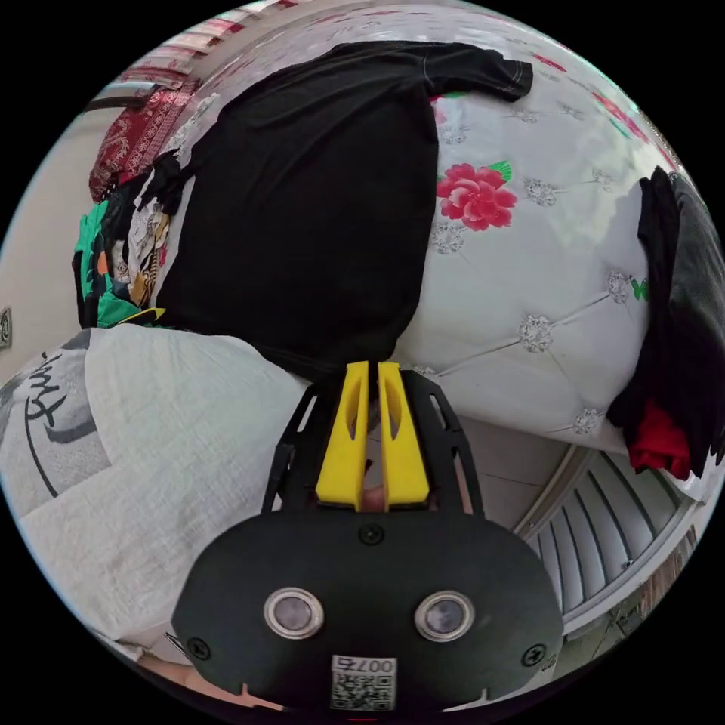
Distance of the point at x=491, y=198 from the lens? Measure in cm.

Roughly 14.8cm.

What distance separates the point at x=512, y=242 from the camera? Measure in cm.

Roughly 15.3cm.

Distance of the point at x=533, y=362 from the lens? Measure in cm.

Roughly 16.9cm.

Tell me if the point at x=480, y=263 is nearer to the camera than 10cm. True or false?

False.

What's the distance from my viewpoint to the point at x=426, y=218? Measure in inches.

Roughly 7.1in.

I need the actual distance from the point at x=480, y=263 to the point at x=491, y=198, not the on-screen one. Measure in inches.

Roughly 3.0in.

